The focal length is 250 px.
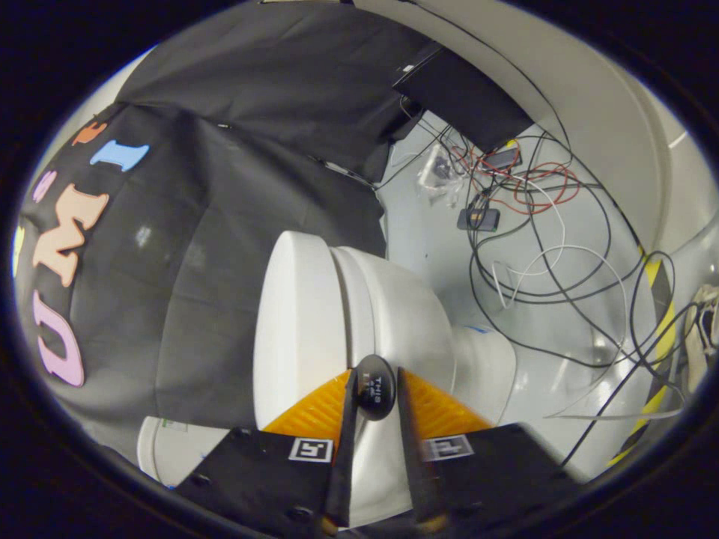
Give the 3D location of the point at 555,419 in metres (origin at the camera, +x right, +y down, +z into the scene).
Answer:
(0.385, 0.343, 0.272)

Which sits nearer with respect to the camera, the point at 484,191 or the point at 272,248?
the point at 484,191

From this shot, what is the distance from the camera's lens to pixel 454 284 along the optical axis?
665 millimetres

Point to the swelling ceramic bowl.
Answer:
[419, 314]

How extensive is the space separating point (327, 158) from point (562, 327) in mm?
1127

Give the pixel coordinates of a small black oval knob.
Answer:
[374, 386]

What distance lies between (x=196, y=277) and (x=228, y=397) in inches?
16.60

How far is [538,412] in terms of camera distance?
12.45 inches

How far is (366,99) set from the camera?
0.831m

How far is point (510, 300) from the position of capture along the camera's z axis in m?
0.484

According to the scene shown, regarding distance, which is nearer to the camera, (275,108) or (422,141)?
(275,108)

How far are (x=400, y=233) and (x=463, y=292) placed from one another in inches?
17.64

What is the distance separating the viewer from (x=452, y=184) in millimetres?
750

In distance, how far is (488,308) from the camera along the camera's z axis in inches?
20.99

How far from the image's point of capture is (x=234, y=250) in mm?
725

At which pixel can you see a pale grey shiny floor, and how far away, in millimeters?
(434, 247), 780 millimeters

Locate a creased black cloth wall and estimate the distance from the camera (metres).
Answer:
(231, 150), 0.776 metres

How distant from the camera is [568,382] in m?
0.289

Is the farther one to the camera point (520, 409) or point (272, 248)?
point (272, 248)

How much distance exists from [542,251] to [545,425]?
17.50 inches

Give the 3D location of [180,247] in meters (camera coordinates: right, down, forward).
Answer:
(-0.560, -0.085, 0.610)
